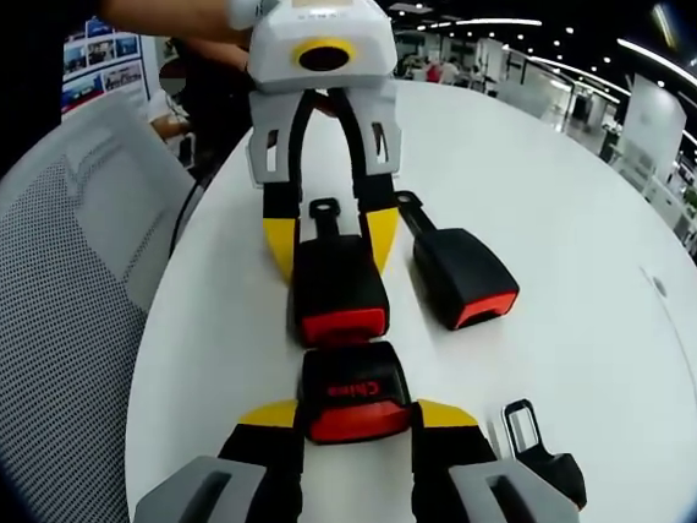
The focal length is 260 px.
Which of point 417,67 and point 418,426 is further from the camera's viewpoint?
point 417,67

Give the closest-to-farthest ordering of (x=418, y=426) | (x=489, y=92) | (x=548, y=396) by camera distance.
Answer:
(x=418, y=426) → (x=548, y=396) → (x=489, y=92)

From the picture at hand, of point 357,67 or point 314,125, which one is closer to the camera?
point 357,67

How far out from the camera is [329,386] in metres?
0.10

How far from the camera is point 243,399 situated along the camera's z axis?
0.12m

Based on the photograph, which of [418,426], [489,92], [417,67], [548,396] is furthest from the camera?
[417,67]

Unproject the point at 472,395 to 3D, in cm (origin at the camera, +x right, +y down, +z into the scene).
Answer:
(7.2, 7.6, 12.3)

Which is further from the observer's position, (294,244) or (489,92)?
(489,92)

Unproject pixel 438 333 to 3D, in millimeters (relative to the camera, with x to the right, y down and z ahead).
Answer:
(57, 45, 153)

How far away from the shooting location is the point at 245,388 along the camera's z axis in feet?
0.42

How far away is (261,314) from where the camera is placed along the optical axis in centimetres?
16.5

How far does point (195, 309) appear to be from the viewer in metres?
0.17

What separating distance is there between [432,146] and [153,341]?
1.440 ft

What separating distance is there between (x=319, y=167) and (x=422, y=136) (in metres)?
0.22

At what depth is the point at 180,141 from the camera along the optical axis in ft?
4.37

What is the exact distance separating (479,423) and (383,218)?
0.14m

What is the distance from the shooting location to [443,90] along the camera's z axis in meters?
0.98

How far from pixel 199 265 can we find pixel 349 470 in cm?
19.2

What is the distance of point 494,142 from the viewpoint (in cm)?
42.7

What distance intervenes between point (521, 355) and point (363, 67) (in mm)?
203

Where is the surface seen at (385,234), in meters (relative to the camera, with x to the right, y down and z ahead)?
(0.025, -0.018, 0.172)

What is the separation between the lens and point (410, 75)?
3.95 metres

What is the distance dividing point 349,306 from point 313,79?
0.13m
